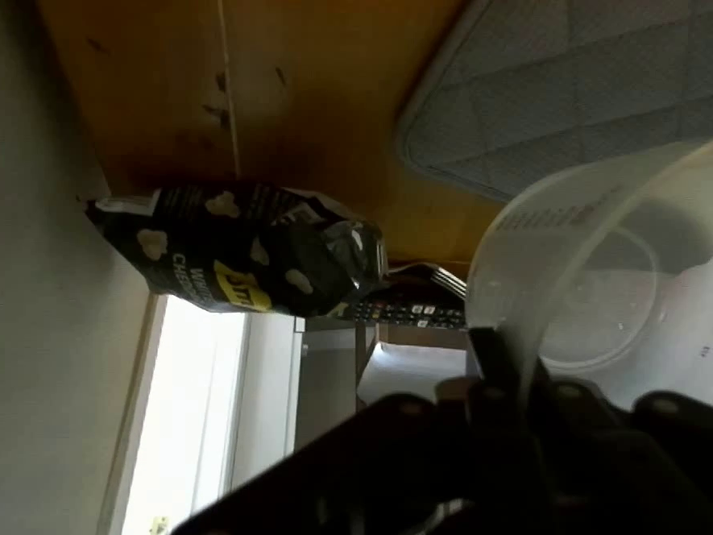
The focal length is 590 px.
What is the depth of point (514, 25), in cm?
27.5
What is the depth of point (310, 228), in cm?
32.4
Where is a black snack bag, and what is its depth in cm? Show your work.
Position in the image: (242, 246)
Edge pixels: (108, 240), (382, 255)
Span in pixels = √((382 − 108)² + (255 − 240)²) = 274 px
Physical span ≈ 16.1 cm
Depth = focal length × physical span / span in pixels = 590 × 16.1 / 274 = 34.7 cm
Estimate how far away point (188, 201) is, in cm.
35.3
